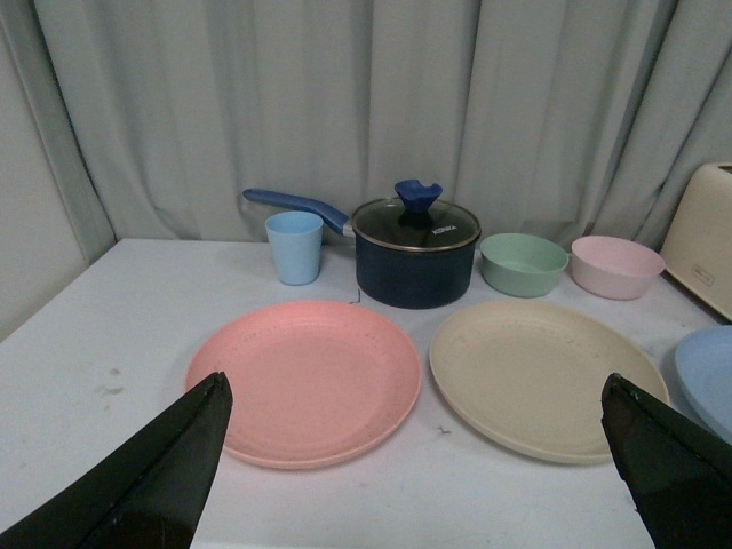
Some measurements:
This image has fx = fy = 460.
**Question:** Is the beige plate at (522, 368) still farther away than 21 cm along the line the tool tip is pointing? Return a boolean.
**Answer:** True

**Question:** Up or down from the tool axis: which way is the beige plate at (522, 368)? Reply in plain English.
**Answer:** You'd move down.

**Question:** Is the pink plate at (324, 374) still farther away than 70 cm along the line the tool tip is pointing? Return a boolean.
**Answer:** False

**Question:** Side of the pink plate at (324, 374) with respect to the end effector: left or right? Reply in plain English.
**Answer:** I'd say left.

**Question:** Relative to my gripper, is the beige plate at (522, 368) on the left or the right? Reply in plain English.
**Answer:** Pretty sure it's right.

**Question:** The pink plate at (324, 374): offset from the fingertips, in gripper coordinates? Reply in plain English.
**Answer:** It's 5.1 cm left, 24.8 cm down and 28.1 cm forward.

